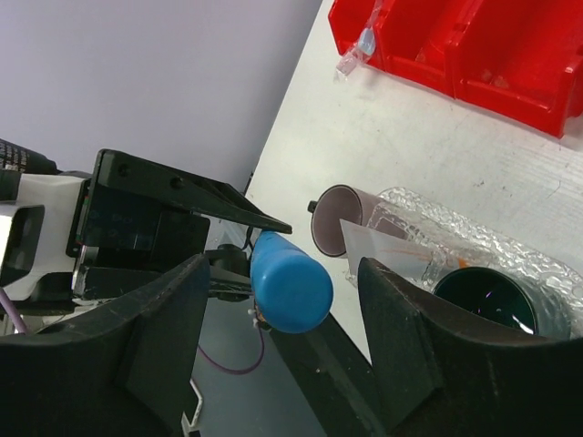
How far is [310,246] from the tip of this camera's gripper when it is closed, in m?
0.46

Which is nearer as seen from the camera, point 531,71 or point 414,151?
point 531,71

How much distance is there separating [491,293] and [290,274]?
0.30 meters

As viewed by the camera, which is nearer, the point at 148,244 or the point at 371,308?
the point at 371,308

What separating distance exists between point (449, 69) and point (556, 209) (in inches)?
6.88

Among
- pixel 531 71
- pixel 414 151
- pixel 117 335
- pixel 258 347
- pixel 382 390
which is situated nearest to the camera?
pixel 117 335

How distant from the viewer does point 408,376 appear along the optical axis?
0.285 feet

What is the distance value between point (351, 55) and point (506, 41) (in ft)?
0.65

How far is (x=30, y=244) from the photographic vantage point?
19.7 cm

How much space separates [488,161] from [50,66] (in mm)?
675

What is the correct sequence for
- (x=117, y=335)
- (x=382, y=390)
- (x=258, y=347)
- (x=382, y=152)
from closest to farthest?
(x=117, y=335) < (x=382, y=390) < (x=382, y=152) < (x=258, y=347)

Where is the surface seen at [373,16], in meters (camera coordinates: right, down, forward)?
(0.112, -0.269, 0.476)

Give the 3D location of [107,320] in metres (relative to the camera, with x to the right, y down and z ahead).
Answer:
(-0.040, 0.023, 0.078)

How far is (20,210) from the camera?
184 mm

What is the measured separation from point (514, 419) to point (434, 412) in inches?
0.92

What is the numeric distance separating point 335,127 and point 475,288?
1.169 feet

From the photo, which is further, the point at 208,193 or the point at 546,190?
the point at 546,190

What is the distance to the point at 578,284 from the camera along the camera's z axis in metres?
0.30

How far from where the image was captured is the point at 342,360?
511mm

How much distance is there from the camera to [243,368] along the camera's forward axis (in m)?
0.72

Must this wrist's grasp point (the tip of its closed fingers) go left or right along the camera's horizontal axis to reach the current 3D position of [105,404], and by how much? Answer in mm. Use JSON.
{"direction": "left", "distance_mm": 31}

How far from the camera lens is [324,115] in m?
0.63

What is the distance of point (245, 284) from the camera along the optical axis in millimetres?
240

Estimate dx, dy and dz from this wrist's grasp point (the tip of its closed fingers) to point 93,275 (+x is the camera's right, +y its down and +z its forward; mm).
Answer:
(-112, 16, 60)

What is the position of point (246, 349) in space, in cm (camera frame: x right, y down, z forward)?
(-8.7, 26.6, 72.1)

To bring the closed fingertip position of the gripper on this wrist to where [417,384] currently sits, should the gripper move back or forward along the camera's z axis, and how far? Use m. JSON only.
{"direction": "back", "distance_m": 0.069}

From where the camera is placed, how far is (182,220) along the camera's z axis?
0.27m
